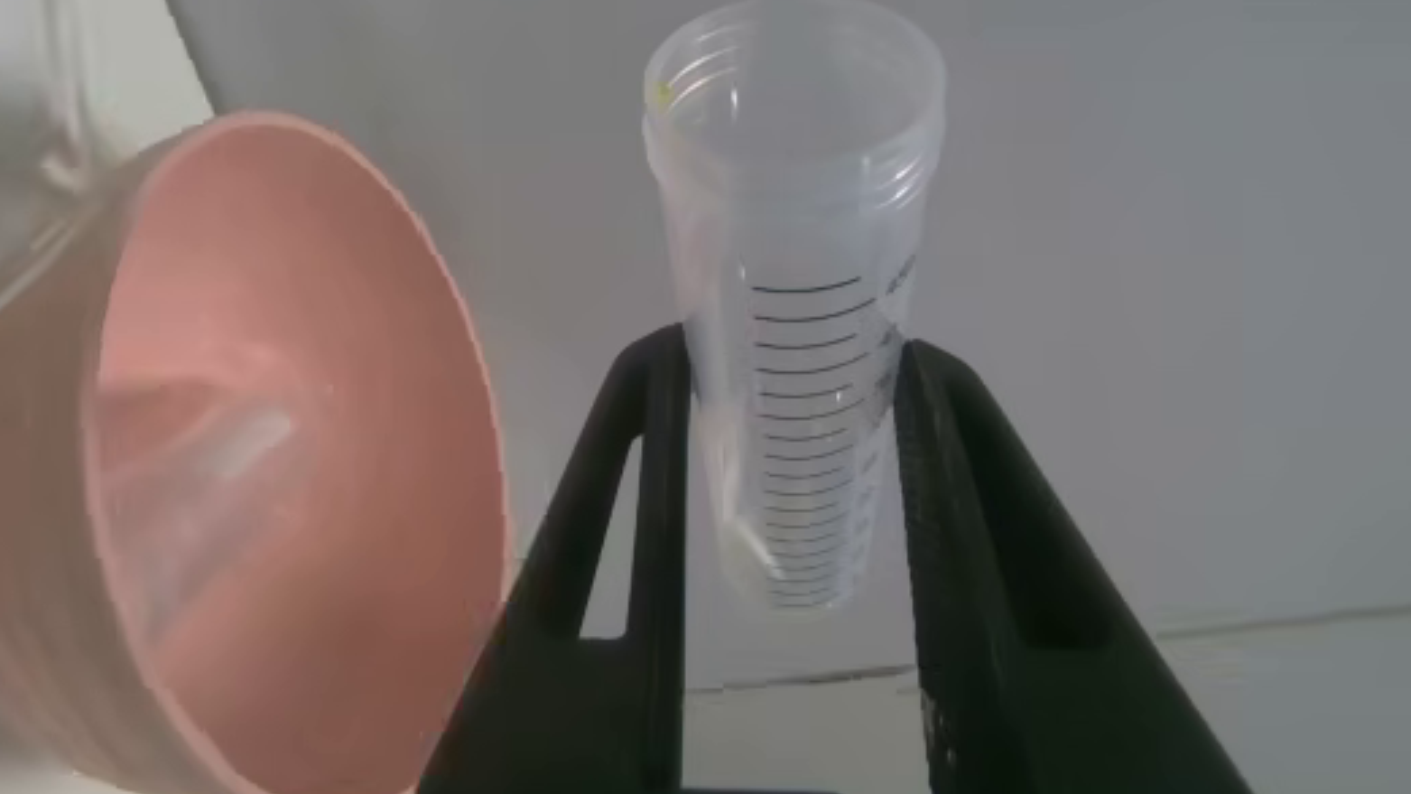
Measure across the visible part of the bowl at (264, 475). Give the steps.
Actual size ≈ 14.5 cm
Opposite edges: (26, 733), (453, 287)
Size in the image = √((453 - 26)² + (733 - 287)²) = 617 px
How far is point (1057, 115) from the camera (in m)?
0.267
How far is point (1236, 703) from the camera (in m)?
0.368
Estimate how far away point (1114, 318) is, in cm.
29.5
